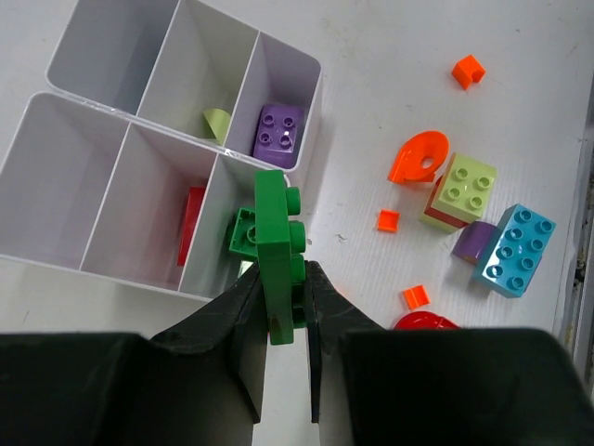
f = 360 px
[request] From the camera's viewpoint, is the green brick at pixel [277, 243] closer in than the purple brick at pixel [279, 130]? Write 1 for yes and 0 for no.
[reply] 1
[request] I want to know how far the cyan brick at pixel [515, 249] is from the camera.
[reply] 26.5 cm
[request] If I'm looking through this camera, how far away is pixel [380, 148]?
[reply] 32.8 cm
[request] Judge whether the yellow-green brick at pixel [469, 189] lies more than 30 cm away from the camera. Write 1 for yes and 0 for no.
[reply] 0
